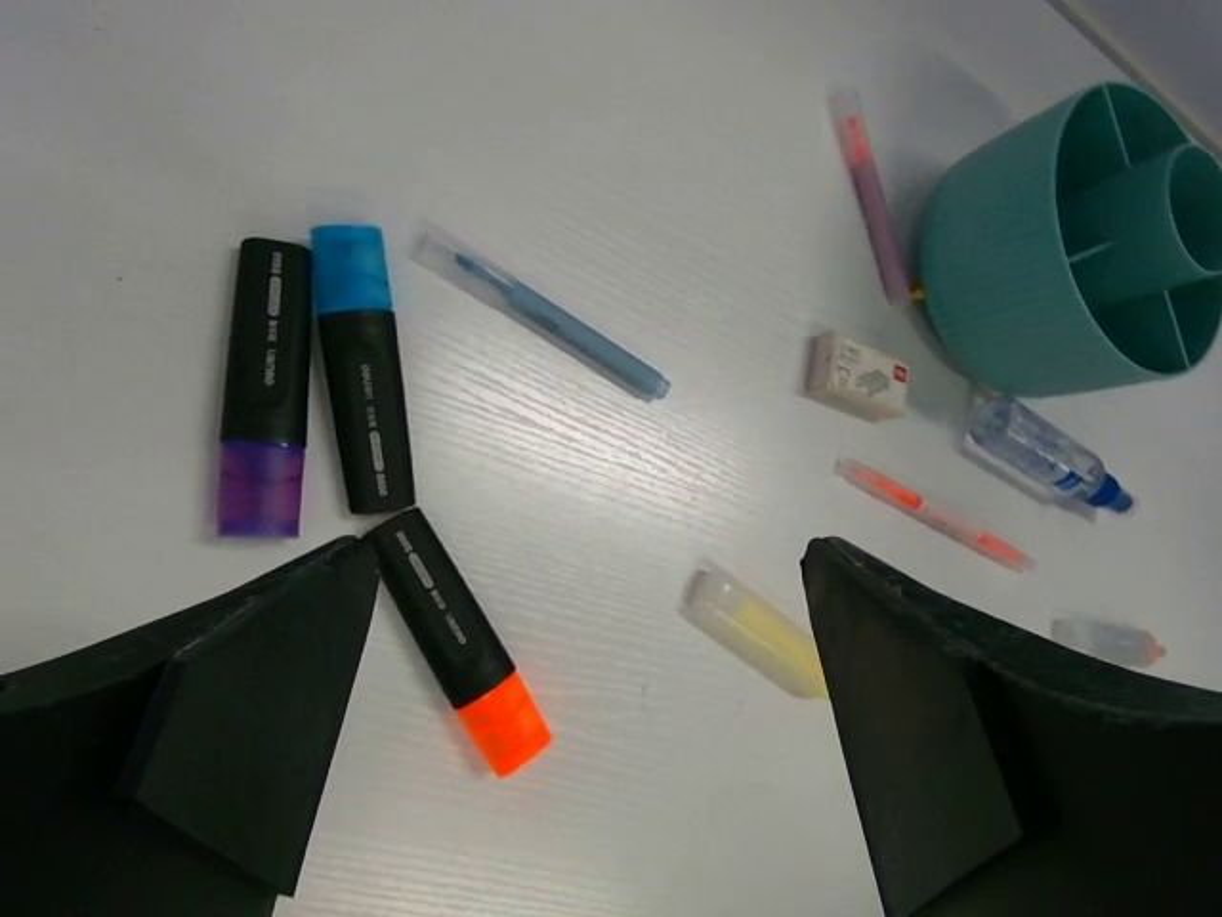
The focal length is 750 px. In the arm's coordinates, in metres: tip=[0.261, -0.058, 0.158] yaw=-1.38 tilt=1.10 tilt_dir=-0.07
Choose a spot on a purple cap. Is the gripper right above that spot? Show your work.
Purple cap: pixel (260, 472)
Spot straight below the gripper: (429, 565)
Error right in the picture ≈ -0.057 m
Error up in the picture ≈ 0.030 m
Picture right, in the arm's axes = (cos(yaw), sin(yaw)) = (cos(-1.38), sin(-1.38)) = (0.190, -0.982)
Picture up, in the arm's axes = (-sin(yaw), cos(yaw)) = (0.982, 0.190)
Move = error right × picture right + error up × picture up = -0.057 × (0.190, -0.982) + 0.030 × (0.982, 0.190) = (0.019, 0.062) m
New position = tip + move = (0.261, -0.058) + (0.019, 0.062) = (0.280, 0.004) m
Length of the move = √(0.019² + 0.062²) = 0.065 m
Lined up (within 0.02 m)? 0.065 ≥ 0.02, so no
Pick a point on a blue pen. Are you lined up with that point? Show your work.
Blue pen: pixel (548, 319)
Spot straight below the gripper: (429, 565)
Error right in the picture ≈ 0.048 m
Error up in the picture ≈ 0.102 m
Picture right, in the arm's axes = (cos(yaw), sin(yaw)) = (cos(-1.38), sin(-1.38)) = (0.190, -0.982)
Picture up, in the arm's axes = (-sin(yaw), cos(yaw)) = (0.982, 0.190)
Move = error right × picture right + error up × picture up = 0.048 × (0.190, -0.982) + 0.102 × (0.982, 0.190) = (0.109, -0.028) m
New position = tip + move = (0.261, -0.058) + (0.109, -0.028) = (0.370, -0.086) m
Length of the move = √(0.109² + (-0.028)²) = 0.113 m
Lined up (within 0.02 m)? 0.113 ≥ 0.02, so no
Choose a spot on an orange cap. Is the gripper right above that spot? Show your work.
Orange cap: pixel (503, 721)
Spot straight below the gripper: (429, 565)
Error right in the picture ≈ 0.029 m
Error up in the picture ≈ -0.057 m
Picture right, in the arm's axes = (cos(yaw), sin(yaw)) = (cos(-1.38), sin(-1.38)) = (0.190, -0.982)
Picture up, in the arm's axes = (-sin(yaw), cos(yaw)) = (0.982, 0.190)
Move = error right × picture right + error up × picture up = 0.029 × (0.190, -0.982) + (-0.057) × (0.982, 0.190) = (-0.050, -0.039) m
New position = tip + move = (0.261, -0.058) + (-0.050, -0.039) = (0.211, -0.097) m
Length of the move = √((-0.050)² + (-0.039)²) = 0.063 m
Lined up (within 0.02 m)? 0.063 ≥ 0.02, so no
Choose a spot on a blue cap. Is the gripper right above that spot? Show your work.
Blue cap: pixel (350, 253)
Spot straight below the gripper: (429, 565)
Error right in the picture ≈ -0.033 m
Error up in the picture ≈ 0.110 m
Picture right, in the arm's axes = (cos(yaw), sin(yaw)) = (cos(-1.38), sin(-1.38)) = (0.190, -0.982)
Picture up, in the arm's axes = (-sin(yaw), cos(yaw)) = (0.982, 0.190)
Move = error right × picture right + error up × picture up = -0.033 × (0.190, -0.982) + 0.110 × (0.982, 0.190) = (0.102, 0.053) m
New position = tip + move = (0.261, -0.058) + (0.102, 0.053) = (0.363, -0.005) m
Length of the move = √(0.102² + 0.053²) = 0.115 m
Lined up (within 0.02 m)? 0.115 ≥ 0.02, so no
